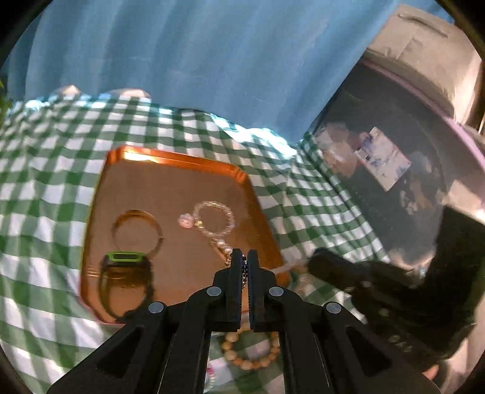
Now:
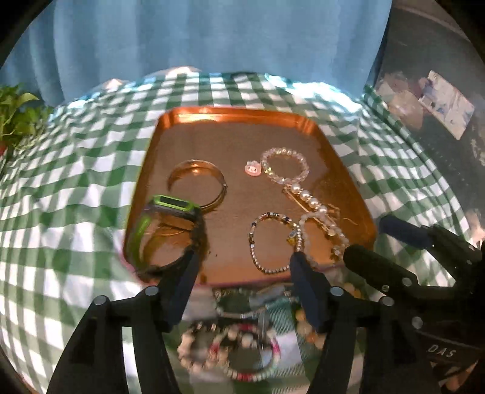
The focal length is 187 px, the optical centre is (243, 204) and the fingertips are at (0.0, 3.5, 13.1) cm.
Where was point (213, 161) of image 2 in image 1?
[152, 211]
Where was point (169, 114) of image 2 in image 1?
[117, 150]
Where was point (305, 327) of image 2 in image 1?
[231, 354]
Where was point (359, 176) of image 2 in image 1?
[280, 227]
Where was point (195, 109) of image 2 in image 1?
[141, 149]
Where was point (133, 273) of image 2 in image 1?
[92, 313]
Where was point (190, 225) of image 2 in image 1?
[139, 275]
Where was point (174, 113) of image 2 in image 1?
[121, 150]
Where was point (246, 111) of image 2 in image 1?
[186, 157]
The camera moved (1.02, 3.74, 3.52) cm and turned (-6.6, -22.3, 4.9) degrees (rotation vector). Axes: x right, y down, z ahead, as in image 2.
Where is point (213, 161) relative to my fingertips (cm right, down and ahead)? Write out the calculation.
Same point in image 1: (152, 211)
Lens distortion: small
Corrected for the turn = (152, 211) rotated by (6.6, 22.3, -4.9) degrees = (231, 194)
Shift in y = 194 − 161 = 33 px
Pixels from centre = 194 − 204 = -10 px
Depth = (focal length × move down − pixels from centre × move ahead) / shift = (187 × 3.74 − (-10) × 3.52) / 33 = (699.38 − (-35.2)) / 33 = 734.58 / 33 = 22.3 cm
Right of the camera = (x − centre x) × depth / focal length = (213 − 243) × 22.3 / 187 = -3.6 cm
Down from the camera = (y − centre y) × depth / focal length = (161 − 204) × 22.3 / 187 = -5.1 cm
From the fingertips = (right, down, depth) − fingertips = (-3.6, -5.1, 22.3) − (0.0, 3.5, 13.1) = (-3.6, -8.6, 9.2) cm
If I closed now, would that point be between the fingertips? no
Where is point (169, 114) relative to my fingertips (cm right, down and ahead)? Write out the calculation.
Same point in image 1: (117, 150)
Lens distortion: too large to triangulate
Depth by eye ≈ 24.8 cm
Right of the camera ≈ -11.3 cm
Down from the camera ≈ -13.9 cm
From the fingertips = (right, down, depth) − fingertips = (-11.3, -13.9, 24.8) − (0.0, 3.5, 13.1) = (-11.3, -17.4, 11.7) cm
If I closed now, would that point be between the fingertips? no
